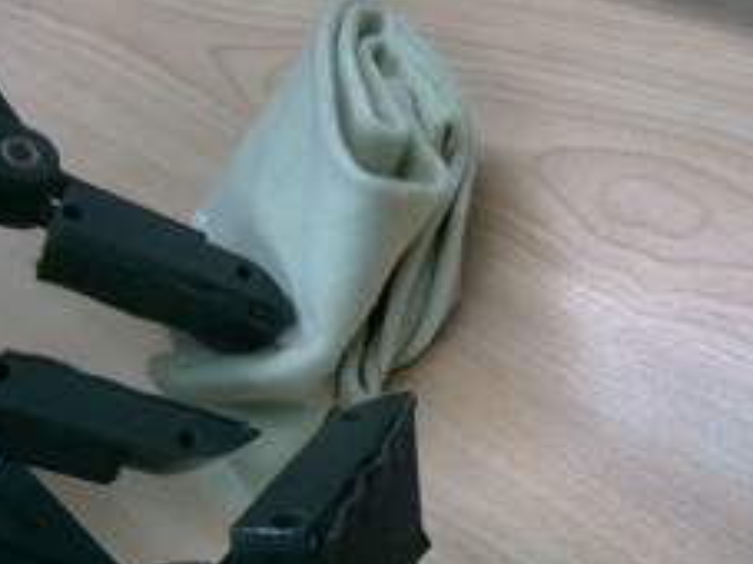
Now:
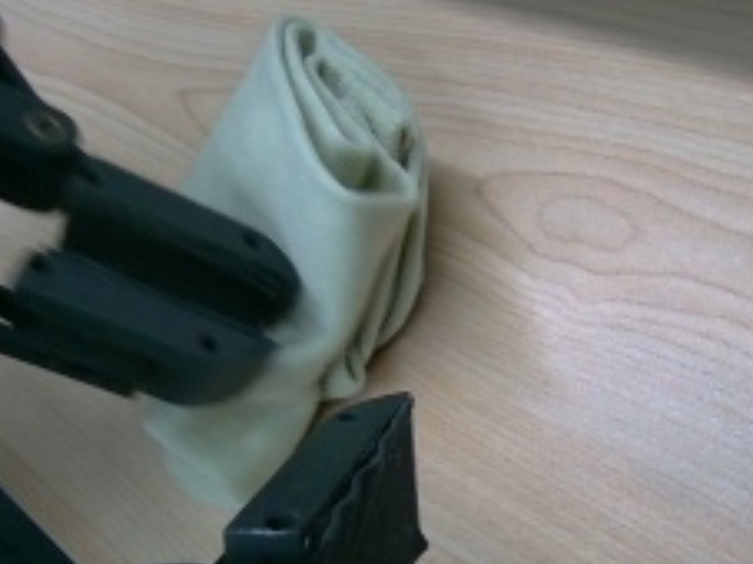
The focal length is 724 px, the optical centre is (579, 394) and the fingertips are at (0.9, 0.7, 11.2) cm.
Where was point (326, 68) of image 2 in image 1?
[384, 51]
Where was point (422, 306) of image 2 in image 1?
[472, 289]
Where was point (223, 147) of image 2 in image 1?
[266, 124]
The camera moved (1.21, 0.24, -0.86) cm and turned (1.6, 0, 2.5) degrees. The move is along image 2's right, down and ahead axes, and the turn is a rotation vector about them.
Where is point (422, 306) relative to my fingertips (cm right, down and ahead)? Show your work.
Match in image 1: (472, 289)
Lens distortion: small
Without the rotation = (472, 289) rotated by (-1.6, 0, -2.5) degrees = (468, 314)
Disparity in x = 468 − 422 = 46 px
Pixels from centre = 468 − 579 = -111 px
Depth = (focal length × move right − pixels from centre × move ahead) / disparity = (724 × 1.21 − (-111) × (-0.86)) / 46 = (876.04 − 95.46) / 46 = 780.58 / 46 = 17.0 cm
Right of the camera = (x − centre x) × depth / focal length = (422 − 579) × 17.0 / 724 = -3.7 cm
Down from the camera = (y − centre y) × depth / focal length = (306 − 394) × 17.0 / 724 = -2.1 cm
From the fingertips = (right, down, depth) − fingertips = (-3.7, -2.1, 17.0) − (0.9, 0.7, 11.2) = (-4.6, -2.8, 5.8) cm
Between the fingers? no
